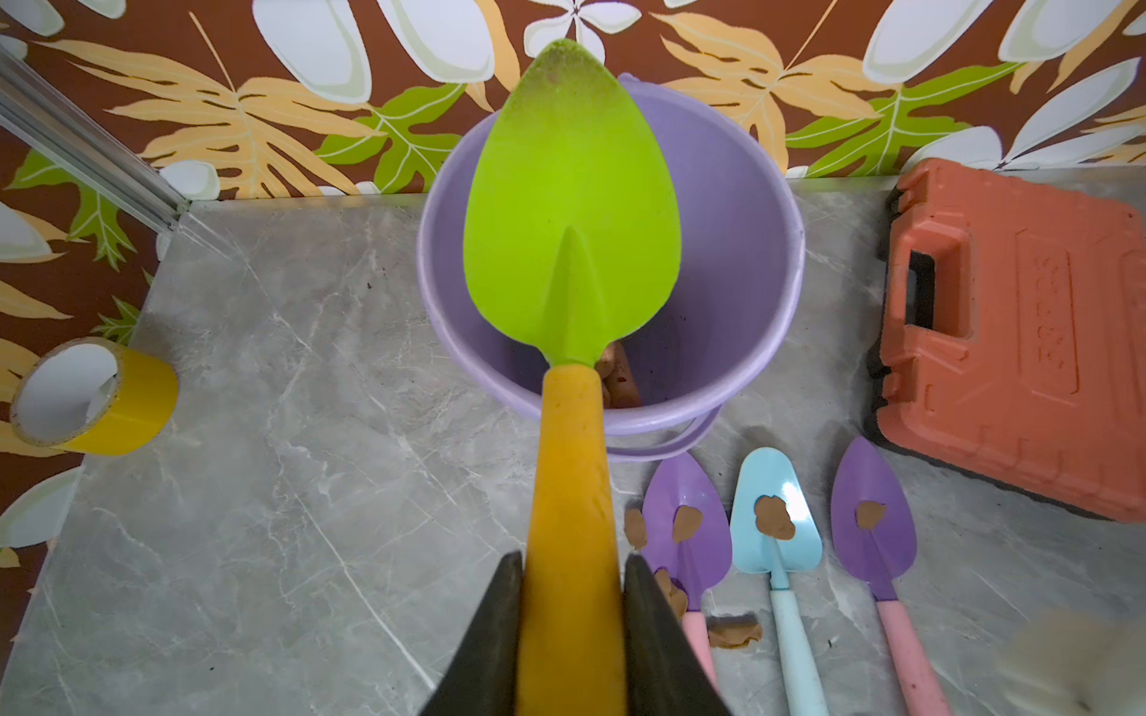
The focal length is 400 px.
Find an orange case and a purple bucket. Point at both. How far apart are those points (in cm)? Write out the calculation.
Orange case: pixel (1017, 335), depth ≈ 31.9 cm
Purple bucket: pixel (738, 278), depth ≈ 24.7 cm
Difference in the image plane ≈ 25.5 cm
Depth difference = 31.9 - 24.7 = 7.2 cm
Straight-line distance = √(difference in the image plane² + depth difference²) = √(25.5² + 7.2²) = 26.5 cm
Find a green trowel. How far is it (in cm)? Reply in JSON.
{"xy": [571, 204], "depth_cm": 13.2}
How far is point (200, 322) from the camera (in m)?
0.406
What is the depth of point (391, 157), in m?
0.437
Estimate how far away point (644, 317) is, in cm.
12.4
